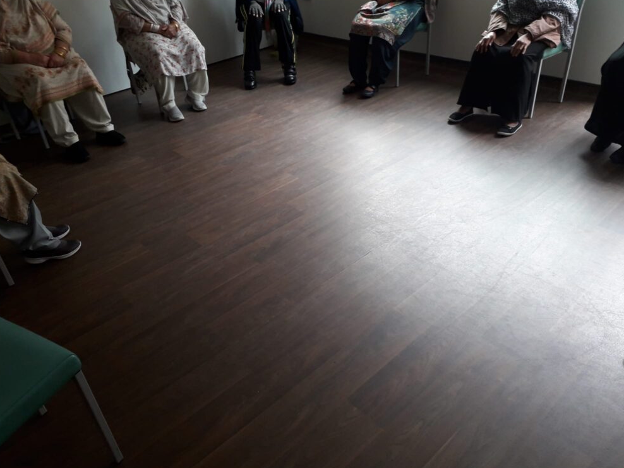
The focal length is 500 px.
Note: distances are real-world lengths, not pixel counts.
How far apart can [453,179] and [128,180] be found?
73.6 inches

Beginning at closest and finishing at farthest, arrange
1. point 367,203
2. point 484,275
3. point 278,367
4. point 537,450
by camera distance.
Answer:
point 537,450
point 278,367
point 484,275
point 367,203

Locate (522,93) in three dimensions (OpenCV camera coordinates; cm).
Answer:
(129, -87, 310)

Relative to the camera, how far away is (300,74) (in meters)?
4.42

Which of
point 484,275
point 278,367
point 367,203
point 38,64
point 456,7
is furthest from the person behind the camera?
point 456,7

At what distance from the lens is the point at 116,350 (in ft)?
6.08

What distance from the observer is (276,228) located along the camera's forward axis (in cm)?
245

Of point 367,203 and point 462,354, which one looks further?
point 367,203

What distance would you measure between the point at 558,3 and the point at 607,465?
2704 millimetres

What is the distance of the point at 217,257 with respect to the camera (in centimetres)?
229

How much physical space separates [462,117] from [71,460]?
117 inches

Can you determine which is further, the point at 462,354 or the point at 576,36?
the point at 576,36

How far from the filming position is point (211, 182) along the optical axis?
9.47 feet

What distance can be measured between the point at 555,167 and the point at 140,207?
229cm

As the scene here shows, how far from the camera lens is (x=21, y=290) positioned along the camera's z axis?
2.17 metres

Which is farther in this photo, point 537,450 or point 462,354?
point 462,354

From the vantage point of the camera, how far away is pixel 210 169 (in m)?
3.02

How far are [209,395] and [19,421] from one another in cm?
62

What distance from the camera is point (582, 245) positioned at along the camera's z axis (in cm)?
221

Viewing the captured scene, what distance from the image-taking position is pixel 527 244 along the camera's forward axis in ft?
7.34

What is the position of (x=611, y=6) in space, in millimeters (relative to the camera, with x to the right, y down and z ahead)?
(1933, -1470, 3239)

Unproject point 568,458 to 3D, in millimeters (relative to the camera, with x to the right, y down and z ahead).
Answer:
(718, 629, 1406)

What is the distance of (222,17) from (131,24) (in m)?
1.36
